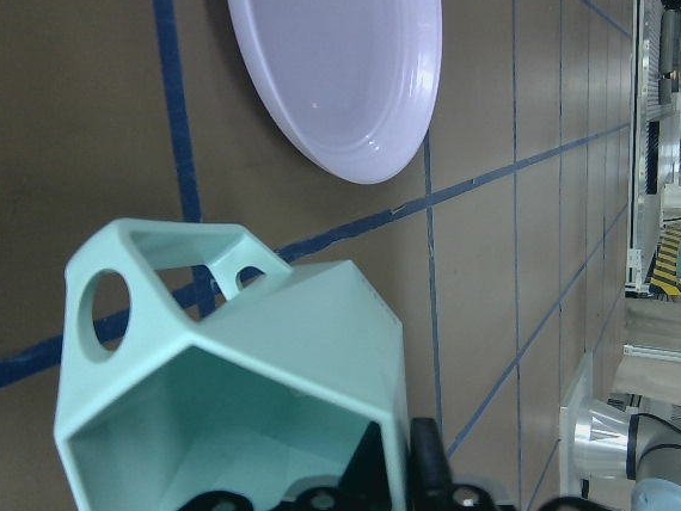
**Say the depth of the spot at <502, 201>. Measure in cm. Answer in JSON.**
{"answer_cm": 60.1}

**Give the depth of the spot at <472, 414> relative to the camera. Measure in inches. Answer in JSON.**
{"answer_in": 22.0}

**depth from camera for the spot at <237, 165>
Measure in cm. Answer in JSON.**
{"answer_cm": 25.9}

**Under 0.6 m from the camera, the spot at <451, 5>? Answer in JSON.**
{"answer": true}

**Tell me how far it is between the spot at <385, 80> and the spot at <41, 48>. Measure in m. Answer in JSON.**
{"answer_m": 0.224}

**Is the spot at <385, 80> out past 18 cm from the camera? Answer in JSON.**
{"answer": true}

